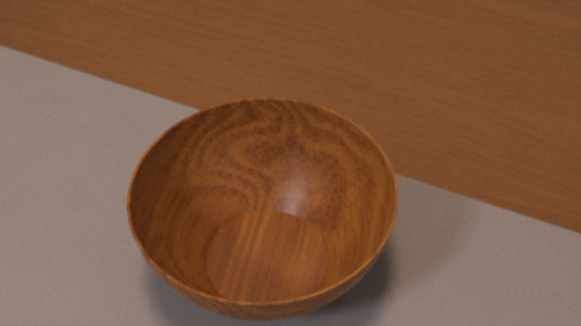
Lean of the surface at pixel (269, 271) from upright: 90°
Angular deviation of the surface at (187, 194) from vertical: 34°
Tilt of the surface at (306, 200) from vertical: 41°
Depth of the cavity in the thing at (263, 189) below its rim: 5 cm
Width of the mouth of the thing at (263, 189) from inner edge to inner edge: 10 cm
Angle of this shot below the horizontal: 48°
